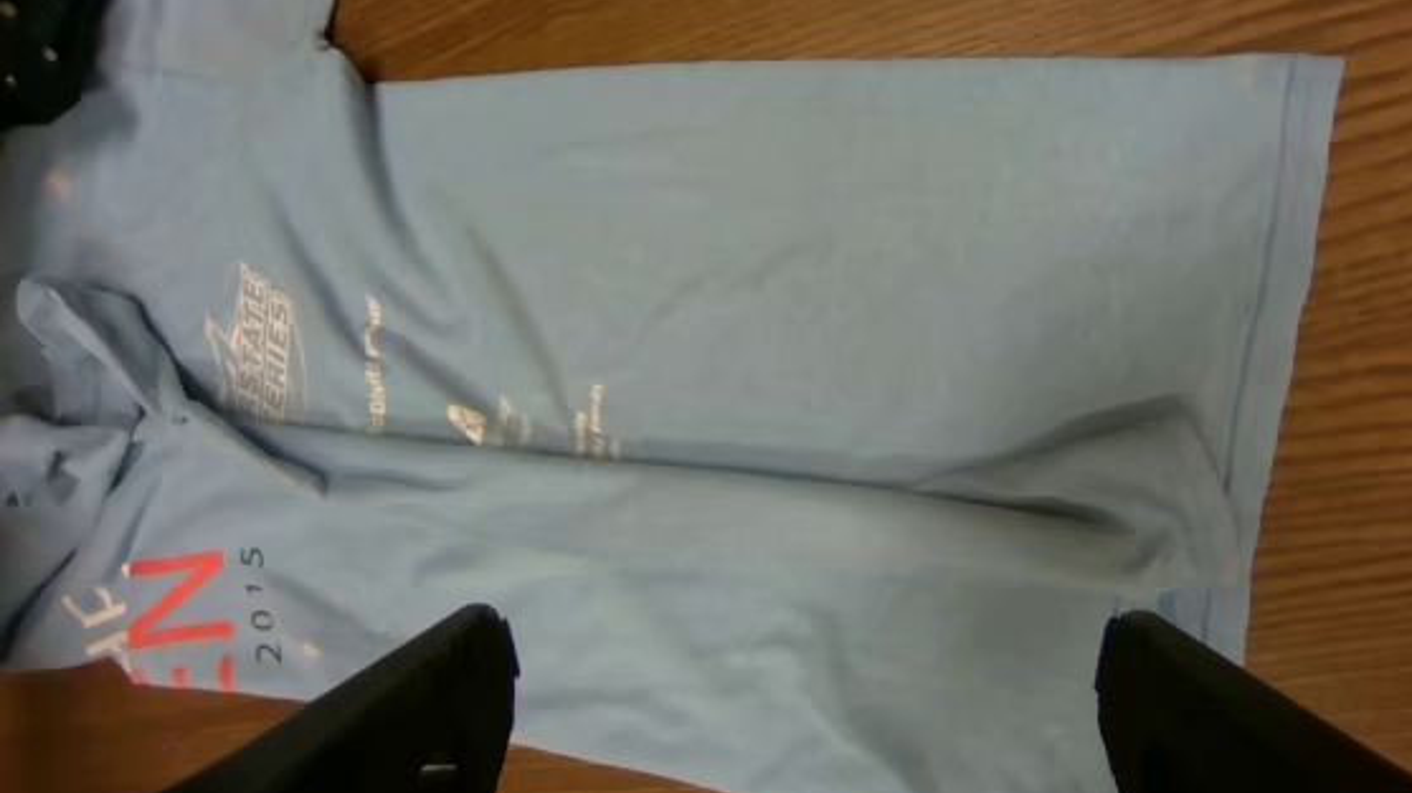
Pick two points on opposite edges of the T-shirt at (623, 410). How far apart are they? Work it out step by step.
True size ≈ 30.2 cm
Edge pixels: (568, 751), (679, 66)
Size in the image = √((679 − 568)² + (751 − 66)²) = 694 px
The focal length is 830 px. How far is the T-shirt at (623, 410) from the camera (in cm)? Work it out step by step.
Distance from the camera = focal length × true size / size in the image = 830 × 30.2 / 694 = 36.1 cm
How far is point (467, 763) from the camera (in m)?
0.084
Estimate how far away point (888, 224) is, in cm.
31.8
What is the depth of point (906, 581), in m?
0.322
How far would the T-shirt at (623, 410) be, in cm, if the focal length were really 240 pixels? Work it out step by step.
Distance from the camera = focal length × true size / size in the image = 240 × 30.2 / 694 = 10.4 cm
